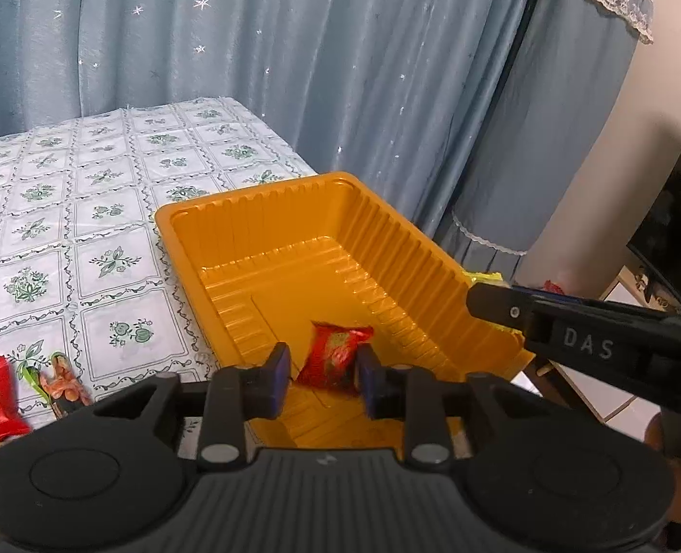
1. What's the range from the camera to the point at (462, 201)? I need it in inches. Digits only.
50.5
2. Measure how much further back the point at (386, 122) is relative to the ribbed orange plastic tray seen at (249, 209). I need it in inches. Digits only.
31.5
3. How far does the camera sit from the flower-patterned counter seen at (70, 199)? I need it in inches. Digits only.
13.5
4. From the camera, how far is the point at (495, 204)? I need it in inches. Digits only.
45.2
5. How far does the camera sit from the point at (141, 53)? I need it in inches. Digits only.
21.8
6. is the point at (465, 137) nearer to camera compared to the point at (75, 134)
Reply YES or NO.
NO.
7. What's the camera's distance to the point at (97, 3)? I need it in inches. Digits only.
15.4
